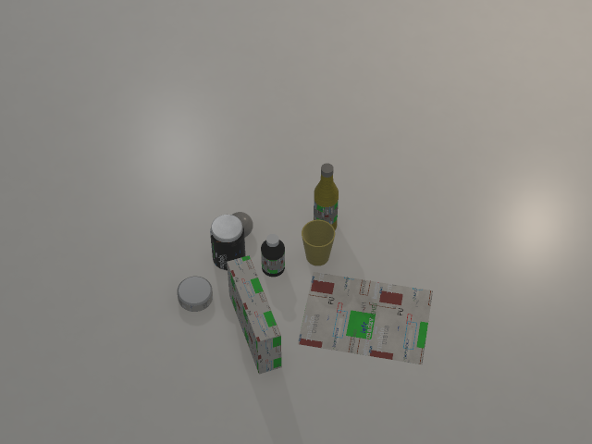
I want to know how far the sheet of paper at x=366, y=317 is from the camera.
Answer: 291 cm.
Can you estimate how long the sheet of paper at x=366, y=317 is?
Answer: 30 cm.
